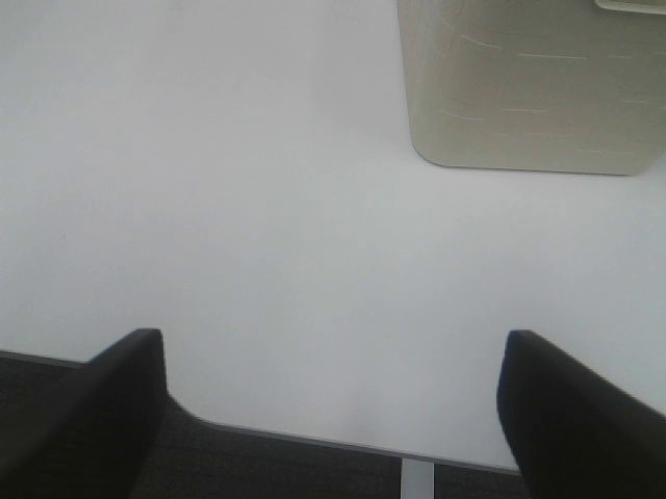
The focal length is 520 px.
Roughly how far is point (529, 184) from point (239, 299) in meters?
0.261

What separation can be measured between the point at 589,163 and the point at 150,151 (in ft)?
1.210

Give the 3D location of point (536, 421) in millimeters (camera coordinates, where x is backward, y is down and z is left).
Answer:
(-103, 37, -40)

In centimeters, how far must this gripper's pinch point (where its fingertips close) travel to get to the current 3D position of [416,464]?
24.2

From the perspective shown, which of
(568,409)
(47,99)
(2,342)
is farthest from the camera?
(47,99)

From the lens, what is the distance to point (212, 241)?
405 millimetres

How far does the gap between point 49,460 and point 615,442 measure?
0.081 meters

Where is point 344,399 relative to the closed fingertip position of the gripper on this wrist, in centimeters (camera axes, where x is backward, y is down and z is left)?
(-22.4, 8.0, -0.8)

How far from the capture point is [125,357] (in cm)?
10.0

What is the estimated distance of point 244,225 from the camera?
413 mm

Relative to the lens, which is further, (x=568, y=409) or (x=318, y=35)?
(x=318, y=35)

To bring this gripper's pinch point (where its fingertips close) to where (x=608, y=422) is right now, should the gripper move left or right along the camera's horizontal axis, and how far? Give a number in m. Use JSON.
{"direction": "right", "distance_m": 0.042}

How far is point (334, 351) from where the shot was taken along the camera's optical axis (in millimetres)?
361

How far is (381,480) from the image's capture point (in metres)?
0.322

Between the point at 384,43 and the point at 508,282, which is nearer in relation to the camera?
the point at 508,282

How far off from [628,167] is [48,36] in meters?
0.550

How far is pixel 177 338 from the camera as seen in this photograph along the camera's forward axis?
0.362 meters

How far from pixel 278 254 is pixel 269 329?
61 millimetres

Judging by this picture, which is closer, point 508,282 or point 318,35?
point 508,282

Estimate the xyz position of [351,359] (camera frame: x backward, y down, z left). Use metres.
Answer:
(-0.359, 0.088, -0.012)

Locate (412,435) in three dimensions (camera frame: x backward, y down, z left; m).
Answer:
(-0.334, 0.130, -0.051)

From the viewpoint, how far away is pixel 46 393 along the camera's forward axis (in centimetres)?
8.6

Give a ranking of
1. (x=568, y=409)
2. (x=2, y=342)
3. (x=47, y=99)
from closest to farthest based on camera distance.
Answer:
(x=568, y=409) < (x=2, y=342) < (x=47, y=99)

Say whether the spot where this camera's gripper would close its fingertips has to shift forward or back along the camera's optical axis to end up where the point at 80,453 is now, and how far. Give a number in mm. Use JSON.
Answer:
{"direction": "back", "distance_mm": 38}

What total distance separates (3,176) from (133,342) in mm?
398

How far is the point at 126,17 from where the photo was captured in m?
0.540

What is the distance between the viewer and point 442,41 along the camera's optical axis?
342 millimetres
